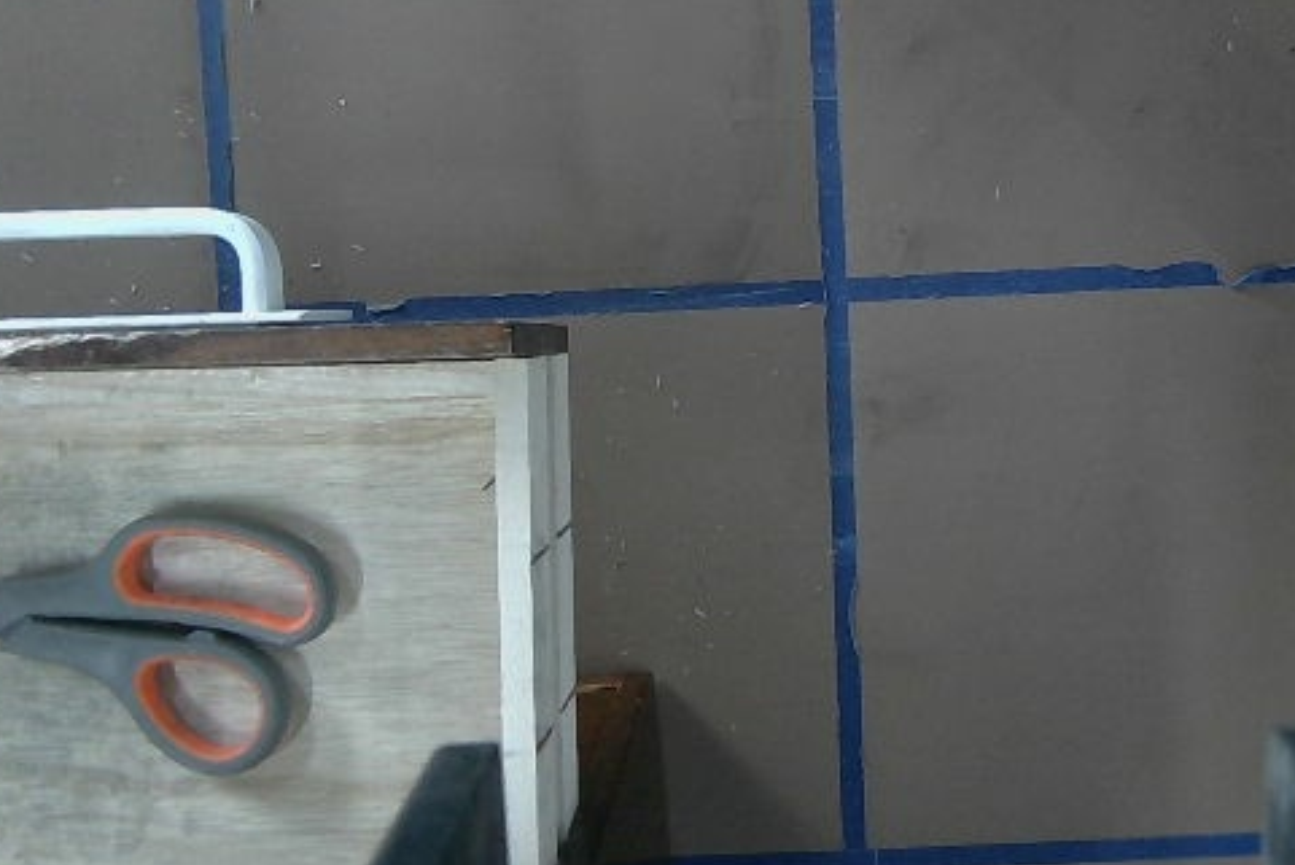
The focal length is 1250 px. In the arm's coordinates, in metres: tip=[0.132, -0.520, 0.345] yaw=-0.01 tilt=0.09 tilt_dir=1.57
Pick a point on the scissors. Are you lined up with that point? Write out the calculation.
Scissors: pixel (92, 618)
Where the gripper would land: (823, 444)
Gap right in the picture ≈ -0.230 m
Gap up in the picture ≈ -0.034 m
Picture right, in the arm's axes = (cos(yaw), sin(yaw)) = (cos(-0.01), sin(-0.01)) = (1.000, -0.010)
Picture up, in the arm's axes = (-sin(yaw), cos(yaw)) = (0.010, 1.000)
Move = gap right × picture right + gap up × picture up = -0.230 × (1.000, -0.010) + (-0.034) × (0.010, 1.000) = (-0.230, -0.032) m
New position = tip + move = (0.132, -0.520) + (-0.230, -0.032) = (-0.098, -0.552) m
Distance to move = √((-0.230)² + (-0.032)²) = 0.232 m
Lined up (within 0.02 m)? 0.232 ≥ 0.02, so no
